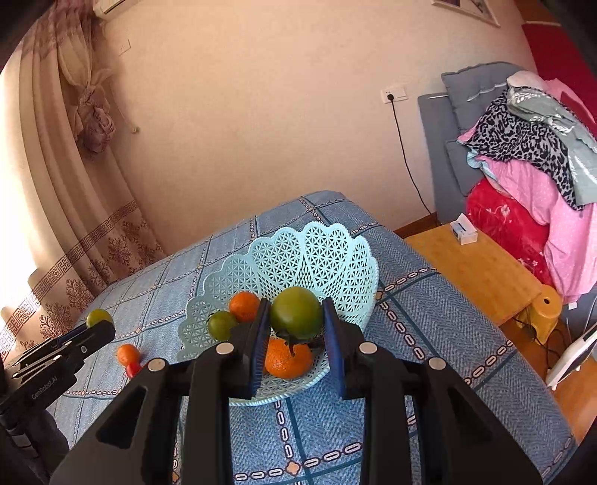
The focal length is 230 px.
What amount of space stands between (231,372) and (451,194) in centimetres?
154.3

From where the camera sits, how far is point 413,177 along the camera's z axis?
128.9 cm

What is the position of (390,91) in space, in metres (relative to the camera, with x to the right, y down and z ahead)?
(0.541, -0.895, 1.020)

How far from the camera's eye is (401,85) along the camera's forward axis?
100.6cm

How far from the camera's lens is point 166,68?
771 mm

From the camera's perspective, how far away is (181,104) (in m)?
0.889

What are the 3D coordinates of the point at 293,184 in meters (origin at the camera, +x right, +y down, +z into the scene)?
(-0.017, -0.333, 1.193)

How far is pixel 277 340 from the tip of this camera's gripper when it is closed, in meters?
0.070

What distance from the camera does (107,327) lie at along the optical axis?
0.441ft

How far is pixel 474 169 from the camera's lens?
37.18 inches

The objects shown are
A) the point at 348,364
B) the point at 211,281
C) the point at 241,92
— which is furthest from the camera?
the point at 241,92

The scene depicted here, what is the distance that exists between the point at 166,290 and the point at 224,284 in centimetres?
21.4

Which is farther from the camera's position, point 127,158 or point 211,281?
point 127,158

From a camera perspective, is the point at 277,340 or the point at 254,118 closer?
the point at 277,340

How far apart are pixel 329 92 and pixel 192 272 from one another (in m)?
1.097

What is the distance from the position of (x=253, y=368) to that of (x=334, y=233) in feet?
0.657

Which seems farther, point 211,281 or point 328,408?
point 211,281

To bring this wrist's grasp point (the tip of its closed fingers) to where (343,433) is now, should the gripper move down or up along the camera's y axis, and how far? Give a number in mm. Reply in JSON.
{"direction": "down", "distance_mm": 102}

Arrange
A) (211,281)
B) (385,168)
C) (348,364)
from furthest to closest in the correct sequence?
(385,168) > (211,281) > (348,364)

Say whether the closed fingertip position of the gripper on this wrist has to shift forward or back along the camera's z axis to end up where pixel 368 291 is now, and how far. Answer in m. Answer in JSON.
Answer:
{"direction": "forward", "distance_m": 0.056}

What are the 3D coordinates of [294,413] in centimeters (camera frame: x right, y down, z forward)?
(-0.1, 13.8, 15.4)

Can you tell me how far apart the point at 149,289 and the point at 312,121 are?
3.457 feet

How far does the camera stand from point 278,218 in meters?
0.490

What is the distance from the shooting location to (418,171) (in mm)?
1273

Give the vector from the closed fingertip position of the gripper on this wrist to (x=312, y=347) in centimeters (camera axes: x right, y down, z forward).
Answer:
(1.3, 5.4, 6.3)

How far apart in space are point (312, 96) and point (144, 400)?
1.259 metres

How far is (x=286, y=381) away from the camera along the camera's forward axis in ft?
0.570
